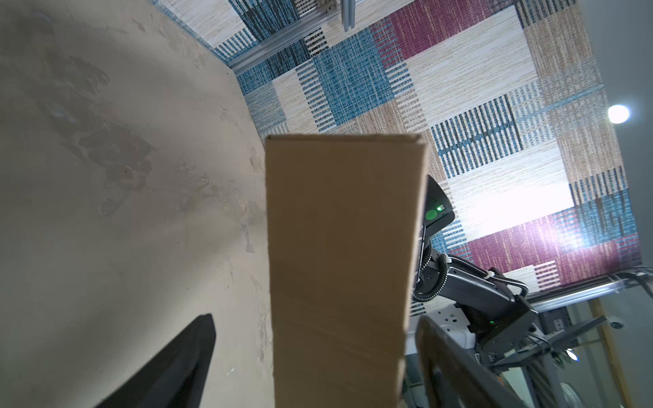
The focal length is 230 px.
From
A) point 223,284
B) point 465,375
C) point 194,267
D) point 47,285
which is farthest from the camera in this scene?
point 223,284

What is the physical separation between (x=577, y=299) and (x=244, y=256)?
1070 mm

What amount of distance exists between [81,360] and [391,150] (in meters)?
0.25

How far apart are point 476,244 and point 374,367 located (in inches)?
33.48

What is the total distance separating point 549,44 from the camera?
0.64 meters

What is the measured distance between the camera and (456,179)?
0.73m

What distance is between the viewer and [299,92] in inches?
29.58

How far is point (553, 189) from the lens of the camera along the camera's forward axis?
692 millimetres

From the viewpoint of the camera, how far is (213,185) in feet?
1.33

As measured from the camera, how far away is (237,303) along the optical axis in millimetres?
353

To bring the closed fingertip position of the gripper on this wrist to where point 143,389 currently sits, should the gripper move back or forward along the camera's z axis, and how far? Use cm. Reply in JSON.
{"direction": "back", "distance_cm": 3.3}

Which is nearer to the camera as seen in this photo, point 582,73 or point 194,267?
point 194,267

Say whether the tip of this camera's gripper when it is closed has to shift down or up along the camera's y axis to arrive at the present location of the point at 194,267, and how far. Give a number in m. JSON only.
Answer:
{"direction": "down", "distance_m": 0.036}

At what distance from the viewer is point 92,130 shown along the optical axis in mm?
236

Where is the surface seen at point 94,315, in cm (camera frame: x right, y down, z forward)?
(-17.7, 9.0, 18.5)

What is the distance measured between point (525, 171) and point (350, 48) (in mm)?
642

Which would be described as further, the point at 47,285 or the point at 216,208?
the point at 216,208

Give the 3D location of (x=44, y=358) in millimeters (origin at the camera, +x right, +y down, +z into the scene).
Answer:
(-179, 102, 152)

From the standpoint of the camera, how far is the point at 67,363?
0.16 m

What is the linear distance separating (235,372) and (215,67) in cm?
63.2

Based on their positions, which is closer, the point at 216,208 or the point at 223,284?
the point at 223,284

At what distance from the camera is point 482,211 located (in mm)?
729

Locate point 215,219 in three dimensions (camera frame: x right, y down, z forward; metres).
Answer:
(-0.160, 0.034, 0.377)

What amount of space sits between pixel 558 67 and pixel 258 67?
0.88 meters

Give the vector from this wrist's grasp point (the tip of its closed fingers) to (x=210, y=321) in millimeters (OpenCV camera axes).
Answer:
(-42, -3, 1)

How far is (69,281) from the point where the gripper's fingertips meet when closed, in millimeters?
207

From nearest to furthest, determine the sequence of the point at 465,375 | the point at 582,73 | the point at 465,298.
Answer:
the point at 465,375
the point at 465,298
the point at 582,73
